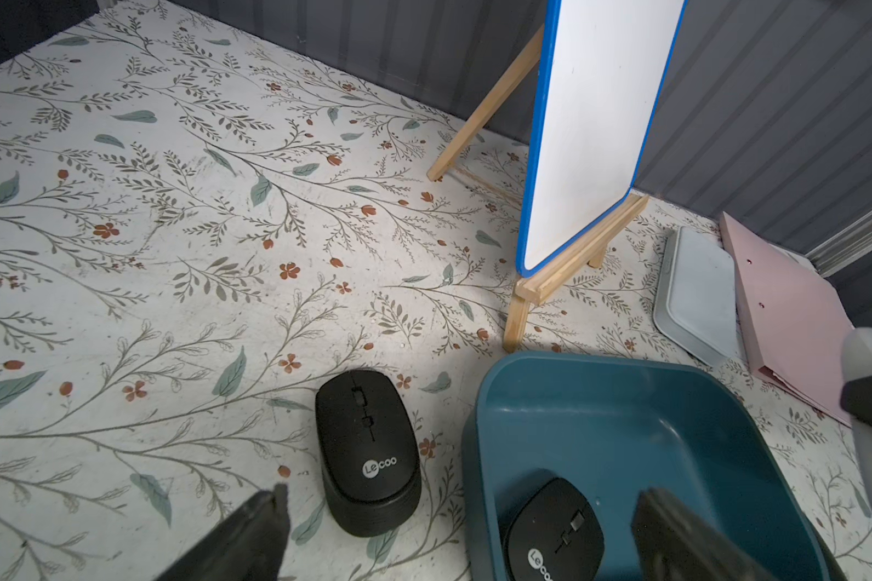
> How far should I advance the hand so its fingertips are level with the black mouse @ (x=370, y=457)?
approx. 0.09 m
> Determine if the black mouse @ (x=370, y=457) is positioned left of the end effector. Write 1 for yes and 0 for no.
1
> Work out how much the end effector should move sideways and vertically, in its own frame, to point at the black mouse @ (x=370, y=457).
0.05 m left; 0.09 m down
